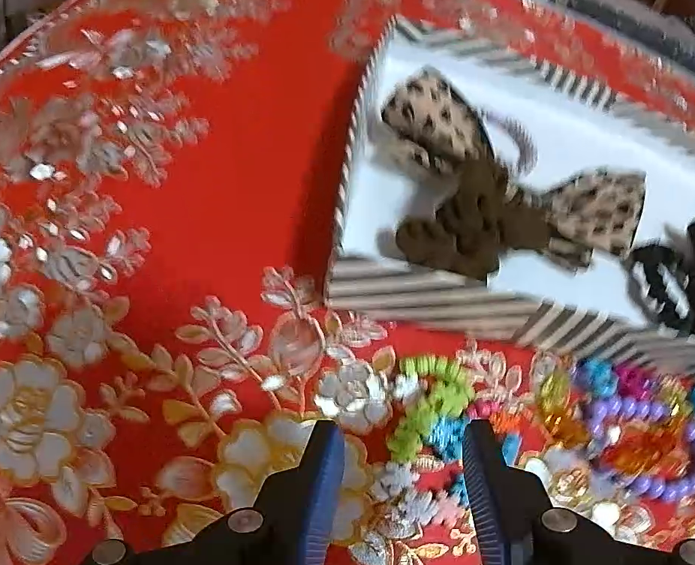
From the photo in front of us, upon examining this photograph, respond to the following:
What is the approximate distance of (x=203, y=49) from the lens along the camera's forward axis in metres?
0.298

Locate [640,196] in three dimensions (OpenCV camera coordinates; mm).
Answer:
(147, -47, 198)

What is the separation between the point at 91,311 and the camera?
0.558 ft

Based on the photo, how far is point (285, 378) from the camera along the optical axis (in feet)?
0.549

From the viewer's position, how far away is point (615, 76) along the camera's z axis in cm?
42.4

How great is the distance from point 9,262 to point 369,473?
0.187 meters

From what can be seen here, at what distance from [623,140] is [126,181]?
357 mm

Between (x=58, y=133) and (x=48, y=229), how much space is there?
0.080 m

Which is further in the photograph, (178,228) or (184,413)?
(178,228)

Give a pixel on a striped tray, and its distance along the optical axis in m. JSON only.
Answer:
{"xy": [450, 311], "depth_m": 0.173}

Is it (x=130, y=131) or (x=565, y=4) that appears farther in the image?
(x=565, y=4)

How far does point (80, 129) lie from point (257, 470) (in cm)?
22.1

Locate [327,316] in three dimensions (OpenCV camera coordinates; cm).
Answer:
(-0.8, 1.3, 18.6)

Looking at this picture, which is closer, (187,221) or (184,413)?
(184,413)

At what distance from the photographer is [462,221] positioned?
181 mm

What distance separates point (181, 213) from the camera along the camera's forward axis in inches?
8.10

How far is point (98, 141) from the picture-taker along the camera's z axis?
0.228 meters

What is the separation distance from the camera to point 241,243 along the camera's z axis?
201 mm
